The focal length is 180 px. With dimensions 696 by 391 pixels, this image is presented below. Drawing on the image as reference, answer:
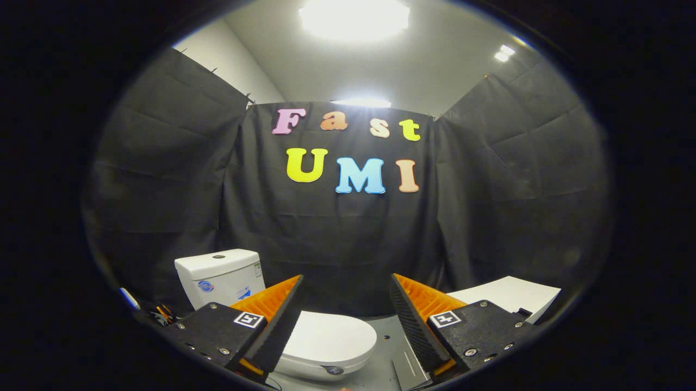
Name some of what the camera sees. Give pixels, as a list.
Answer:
- toilet lid (327, 337)
- tank (219, 276)

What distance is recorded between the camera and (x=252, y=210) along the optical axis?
1.152m

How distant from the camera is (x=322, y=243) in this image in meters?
1.134

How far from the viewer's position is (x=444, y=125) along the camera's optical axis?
130.0 centimetres

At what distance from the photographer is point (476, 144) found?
0.904m

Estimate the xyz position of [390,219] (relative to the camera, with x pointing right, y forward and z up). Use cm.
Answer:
(25.6, 118.8, -12.7)

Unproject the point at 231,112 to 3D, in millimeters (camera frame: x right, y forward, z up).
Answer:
(-1175, 1196, 1006)

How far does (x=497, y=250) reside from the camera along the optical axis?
0.641 meters

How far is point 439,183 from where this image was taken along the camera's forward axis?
1177 millimetres

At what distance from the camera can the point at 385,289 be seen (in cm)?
109.6

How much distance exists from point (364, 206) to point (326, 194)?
0.275 m

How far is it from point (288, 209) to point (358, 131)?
36.04 inches

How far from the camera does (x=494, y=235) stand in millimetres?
683

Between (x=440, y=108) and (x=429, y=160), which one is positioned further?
(x=440, y=108)

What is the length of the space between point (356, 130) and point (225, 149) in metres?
1.148

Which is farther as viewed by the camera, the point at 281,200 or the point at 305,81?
the point at 305,81

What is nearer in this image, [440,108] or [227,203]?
[227,203]

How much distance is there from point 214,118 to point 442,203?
77.59 inches
